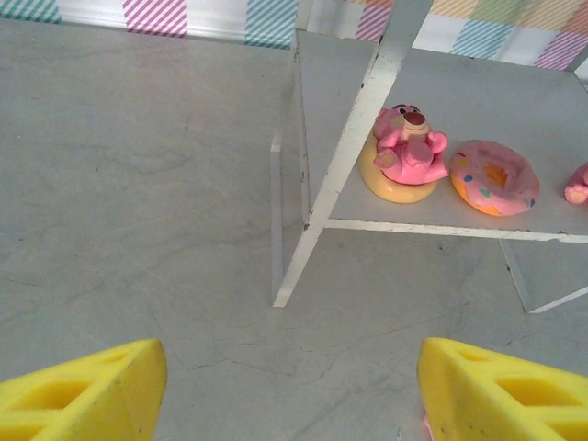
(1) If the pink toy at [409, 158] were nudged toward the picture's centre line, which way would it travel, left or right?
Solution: Left
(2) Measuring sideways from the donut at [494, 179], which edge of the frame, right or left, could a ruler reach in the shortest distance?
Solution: Right
